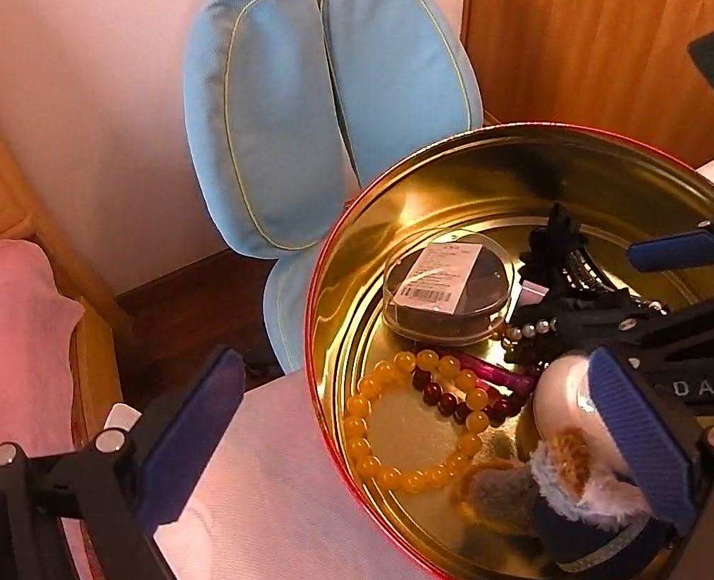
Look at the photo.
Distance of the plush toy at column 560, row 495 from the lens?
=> 0.120 m.
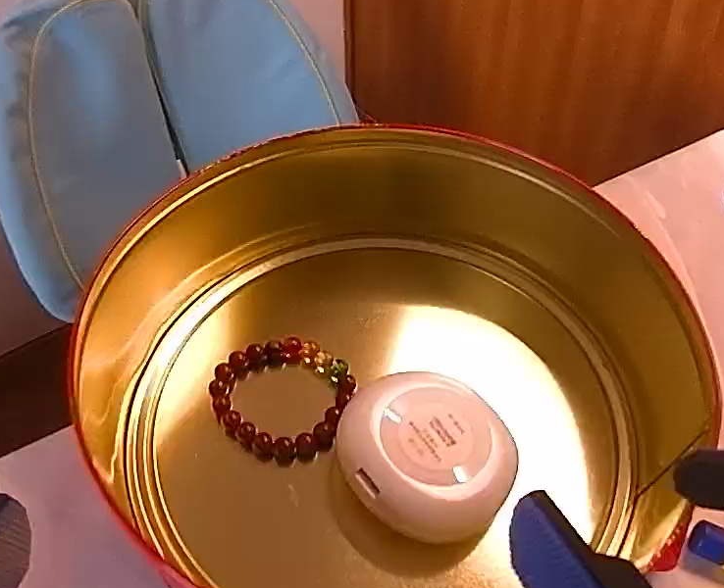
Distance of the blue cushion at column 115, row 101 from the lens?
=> 0.559 m.
